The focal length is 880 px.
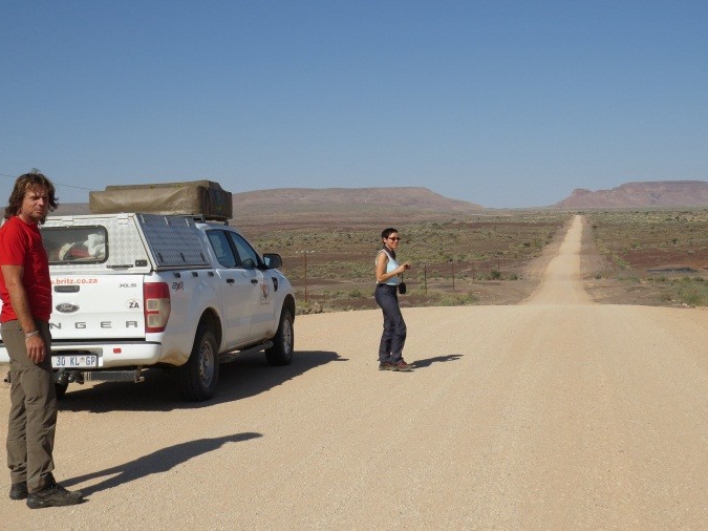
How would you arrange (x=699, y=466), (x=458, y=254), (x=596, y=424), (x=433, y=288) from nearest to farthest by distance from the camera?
(x=699, y=466) → (x=596, y=424) → (x=433, y=288) → (x=458, y=254)

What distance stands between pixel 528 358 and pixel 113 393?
18.1 ft

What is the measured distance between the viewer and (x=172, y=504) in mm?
5573

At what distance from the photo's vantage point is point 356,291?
35237 millimetres

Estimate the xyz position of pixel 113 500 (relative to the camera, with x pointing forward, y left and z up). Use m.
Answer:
(5.69, 1.56, -1.52)

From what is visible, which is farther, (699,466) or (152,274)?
(152,274)

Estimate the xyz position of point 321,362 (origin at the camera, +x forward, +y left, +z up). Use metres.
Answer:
(12.55, 0.46, -1.38)

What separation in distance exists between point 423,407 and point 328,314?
40.5 ft

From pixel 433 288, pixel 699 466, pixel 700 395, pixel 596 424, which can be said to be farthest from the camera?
pixel 433 288

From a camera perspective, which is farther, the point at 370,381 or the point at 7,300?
the point at 370,381

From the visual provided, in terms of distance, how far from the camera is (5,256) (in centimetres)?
543

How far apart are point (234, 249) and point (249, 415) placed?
10.4ft

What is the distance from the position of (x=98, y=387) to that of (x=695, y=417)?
6757 millimetres

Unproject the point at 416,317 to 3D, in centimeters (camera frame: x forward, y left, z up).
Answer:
(1928, -137, -113)

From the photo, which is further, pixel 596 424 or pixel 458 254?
pixel 458 254

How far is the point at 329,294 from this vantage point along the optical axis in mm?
35112

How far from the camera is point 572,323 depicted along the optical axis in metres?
17.1

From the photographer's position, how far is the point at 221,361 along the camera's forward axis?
1015 cm

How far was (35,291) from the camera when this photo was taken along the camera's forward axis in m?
5.59

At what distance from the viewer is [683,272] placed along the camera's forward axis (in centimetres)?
4711

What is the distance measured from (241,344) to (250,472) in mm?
4568

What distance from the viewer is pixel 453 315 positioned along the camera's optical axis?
63.9 ft

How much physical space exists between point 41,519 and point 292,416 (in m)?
3.35
